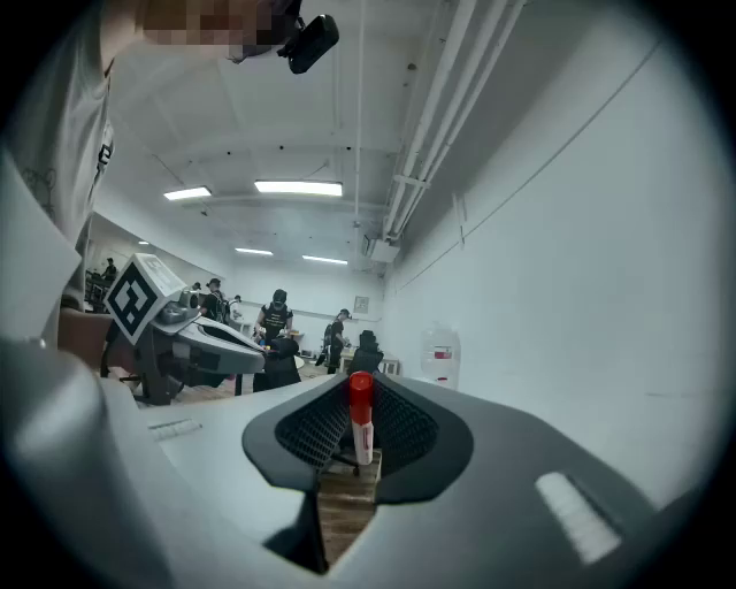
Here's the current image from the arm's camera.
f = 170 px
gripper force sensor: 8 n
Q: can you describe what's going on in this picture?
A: it's a wide fisheye view of a big white room with ceiling lights and pipes running along the top. several people in dark clothes are standing around in the background, and someone in a light top is close by on the left. a gripper is in the foreground.
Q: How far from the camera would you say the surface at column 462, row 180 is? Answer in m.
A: 1.46 m
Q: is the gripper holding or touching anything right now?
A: yeah, there's a red and white marker between its fingers.
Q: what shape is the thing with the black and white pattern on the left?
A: it's shaped like a cube.
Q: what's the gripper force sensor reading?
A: 8 n
